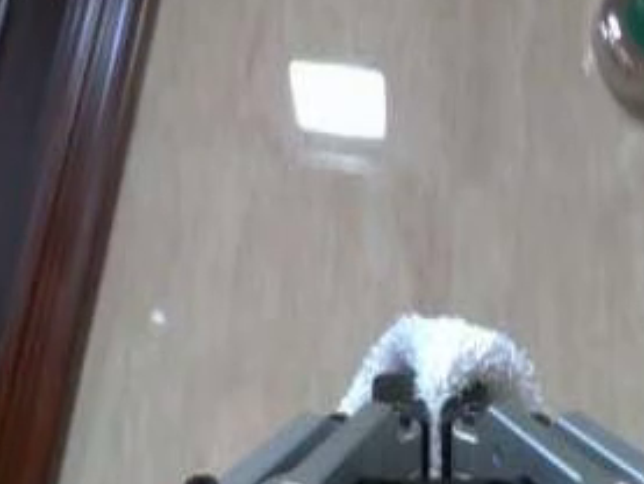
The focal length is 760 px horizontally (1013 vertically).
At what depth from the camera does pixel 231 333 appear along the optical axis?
53.1 cm

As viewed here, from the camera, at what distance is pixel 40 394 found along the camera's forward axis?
52.3 cm

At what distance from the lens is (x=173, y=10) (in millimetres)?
598

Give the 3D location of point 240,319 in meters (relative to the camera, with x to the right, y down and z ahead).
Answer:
(-0.054, 0.039, 0.533)

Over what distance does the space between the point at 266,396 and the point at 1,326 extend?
26.2 cm

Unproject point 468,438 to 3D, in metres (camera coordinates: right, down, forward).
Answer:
(0.034, 0.033, 0.173)

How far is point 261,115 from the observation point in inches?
22.49

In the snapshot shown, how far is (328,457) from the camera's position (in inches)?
5.87

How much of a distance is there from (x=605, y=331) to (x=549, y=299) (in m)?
0.04

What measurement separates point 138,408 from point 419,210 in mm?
218

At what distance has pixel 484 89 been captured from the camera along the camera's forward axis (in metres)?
0.57

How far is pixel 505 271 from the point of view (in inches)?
20.85

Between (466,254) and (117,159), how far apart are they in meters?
0.26

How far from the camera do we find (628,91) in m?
0.56

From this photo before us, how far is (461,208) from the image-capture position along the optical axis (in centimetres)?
54.4

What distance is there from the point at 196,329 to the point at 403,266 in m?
0.15

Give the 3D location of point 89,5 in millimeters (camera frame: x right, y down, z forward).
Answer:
(-178, -138, 590)

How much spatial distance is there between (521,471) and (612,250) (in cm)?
41.0
